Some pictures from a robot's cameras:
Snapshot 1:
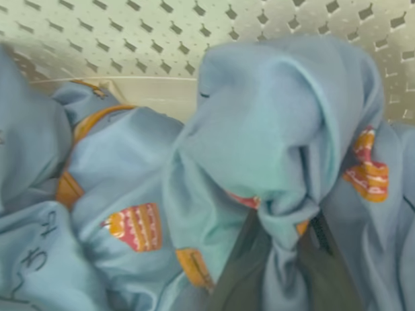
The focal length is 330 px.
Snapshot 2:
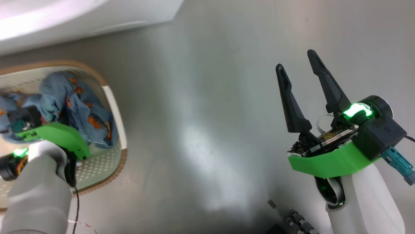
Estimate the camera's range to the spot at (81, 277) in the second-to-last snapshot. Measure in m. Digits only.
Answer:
0.141
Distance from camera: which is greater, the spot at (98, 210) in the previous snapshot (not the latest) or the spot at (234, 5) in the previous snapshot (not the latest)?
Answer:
spot at (98, 210) in the previous snapshot (not the latest)
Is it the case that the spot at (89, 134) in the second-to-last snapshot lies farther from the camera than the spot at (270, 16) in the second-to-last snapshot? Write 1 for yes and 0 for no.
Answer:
1
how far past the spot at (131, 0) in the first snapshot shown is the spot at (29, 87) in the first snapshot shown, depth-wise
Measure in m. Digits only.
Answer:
0.045
